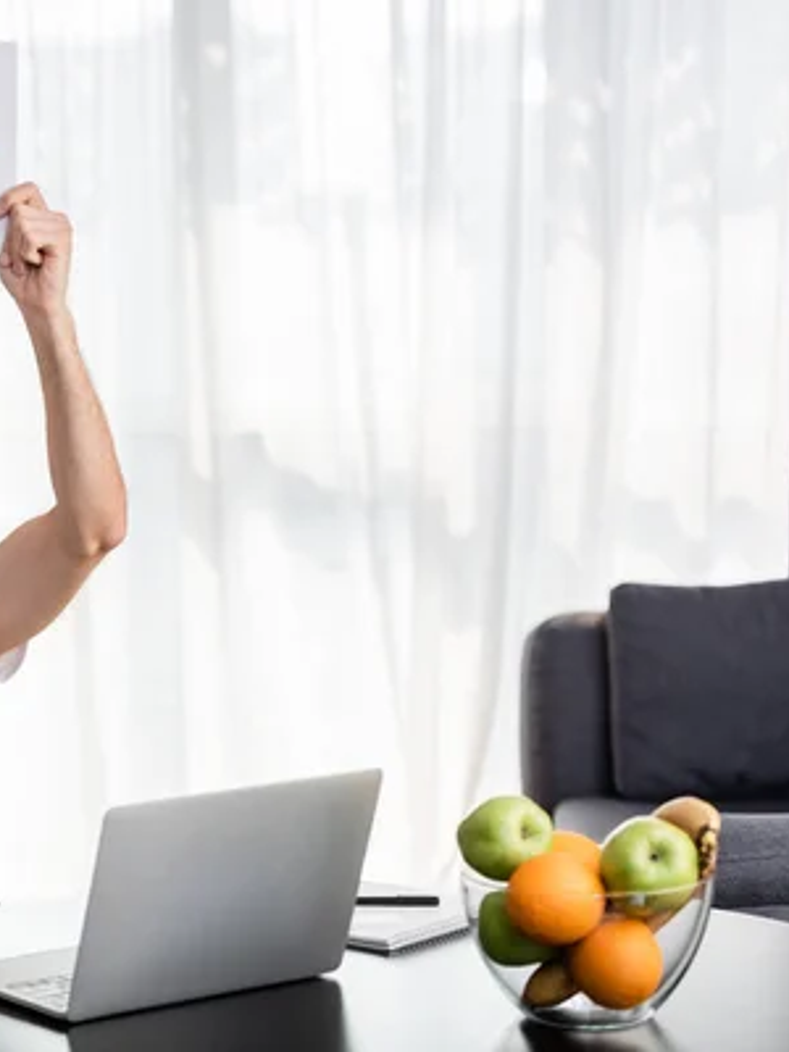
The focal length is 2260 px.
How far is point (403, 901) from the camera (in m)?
2.15
